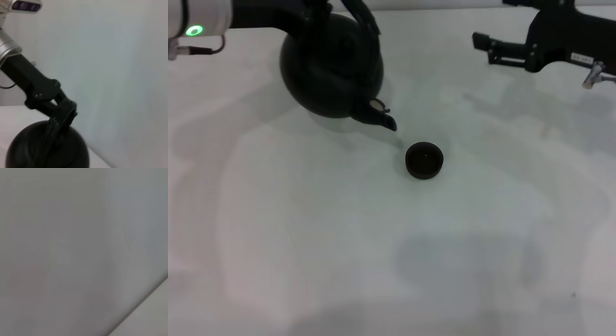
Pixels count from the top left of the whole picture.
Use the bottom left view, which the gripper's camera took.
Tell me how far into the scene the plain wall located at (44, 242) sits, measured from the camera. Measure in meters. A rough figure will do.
0.32 meters.
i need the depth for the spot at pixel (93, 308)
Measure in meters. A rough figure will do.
0.43 meters.
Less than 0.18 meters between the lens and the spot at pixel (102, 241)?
Nope.
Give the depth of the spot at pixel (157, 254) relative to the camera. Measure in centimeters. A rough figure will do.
52 centimeters.
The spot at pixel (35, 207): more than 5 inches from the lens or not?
Yep.
